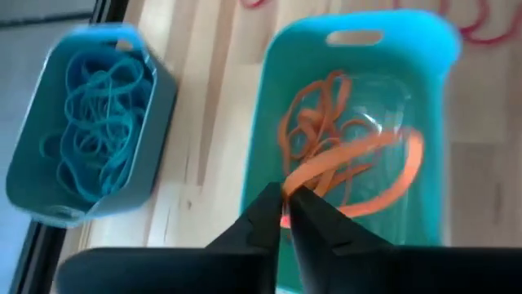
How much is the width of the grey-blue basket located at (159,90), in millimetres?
112 millimetres

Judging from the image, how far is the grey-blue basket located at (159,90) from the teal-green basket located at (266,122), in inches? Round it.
4 inches

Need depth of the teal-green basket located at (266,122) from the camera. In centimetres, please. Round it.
17 centimetres

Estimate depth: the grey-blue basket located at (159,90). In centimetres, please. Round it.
22 centimetres

